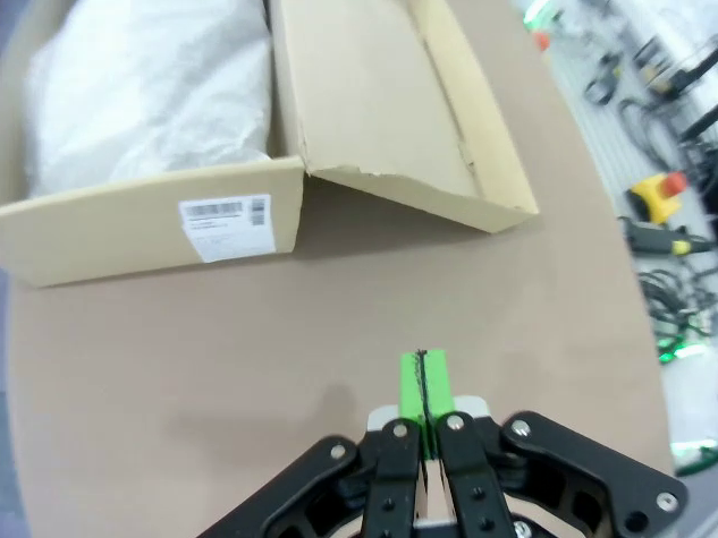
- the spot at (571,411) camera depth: 0.316 m.
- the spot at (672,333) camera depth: 0.471 m.
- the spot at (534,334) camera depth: 0.332 m.
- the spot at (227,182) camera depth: 0.193 m.
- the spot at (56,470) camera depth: 0.214 m.
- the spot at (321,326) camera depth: 0.295 m.
